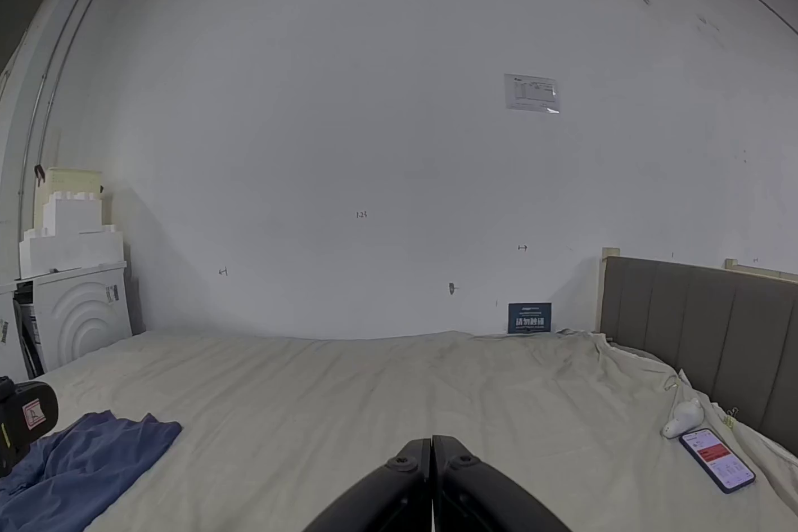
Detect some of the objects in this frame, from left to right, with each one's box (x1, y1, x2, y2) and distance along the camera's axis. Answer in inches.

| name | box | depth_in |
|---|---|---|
| dark blue sign | [508, 303, 551, 334] | 48.0 |
| white plastic object | [661, 398, 704, 439] | 18.1 |

